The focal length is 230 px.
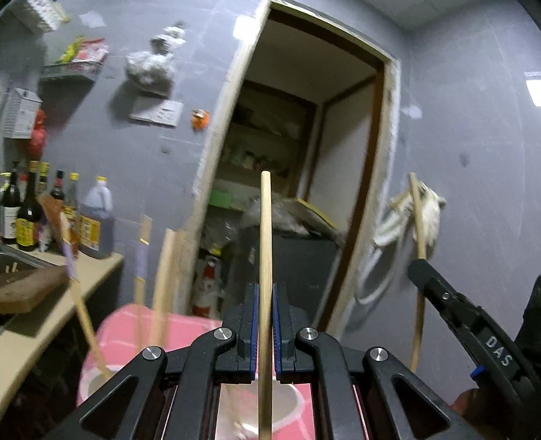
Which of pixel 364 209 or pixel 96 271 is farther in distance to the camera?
pixel 364 209

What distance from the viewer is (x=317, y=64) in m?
1.46

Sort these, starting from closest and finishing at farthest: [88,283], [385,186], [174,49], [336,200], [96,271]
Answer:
[88,283] → [96,271] → [174,49] → [385,186] → [336,200]

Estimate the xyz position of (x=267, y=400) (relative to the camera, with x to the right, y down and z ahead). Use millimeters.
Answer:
(0, 82, 81)

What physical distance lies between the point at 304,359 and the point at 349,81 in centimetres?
195.4

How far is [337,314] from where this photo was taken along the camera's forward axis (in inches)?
39.25

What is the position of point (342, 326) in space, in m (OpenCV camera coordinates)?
(0.349, 0.505, 0.978)

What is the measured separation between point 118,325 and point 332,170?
65.60 inches

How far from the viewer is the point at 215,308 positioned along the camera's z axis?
1761 mm

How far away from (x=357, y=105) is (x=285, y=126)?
0.82m

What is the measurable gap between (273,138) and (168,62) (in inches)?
62.53

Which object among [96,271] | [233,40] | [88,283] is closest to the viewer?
[88,283]

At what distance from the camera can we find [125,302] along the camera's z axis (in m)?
0.69

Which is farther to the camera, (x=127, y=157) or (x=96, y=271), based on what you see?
(x=127, y=157)

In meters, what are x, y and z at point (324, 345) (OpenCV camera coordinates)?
(0.020, 0.044, 0.071)

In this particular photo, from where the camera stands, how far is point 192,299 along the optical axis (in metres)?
1.73

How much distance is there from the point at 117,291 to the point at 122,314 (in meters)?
0.41

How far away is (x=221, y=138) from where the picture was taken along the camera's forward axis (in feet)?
2.45

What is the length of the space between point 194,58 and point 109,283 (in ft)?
2.90

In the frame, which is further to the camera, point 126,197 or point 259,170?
point 259,170

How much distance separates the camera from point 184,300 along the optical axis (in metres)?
0.78

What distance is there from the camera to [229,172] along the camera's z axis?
2039mm

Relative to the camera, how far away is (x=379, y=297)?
93.2 cm
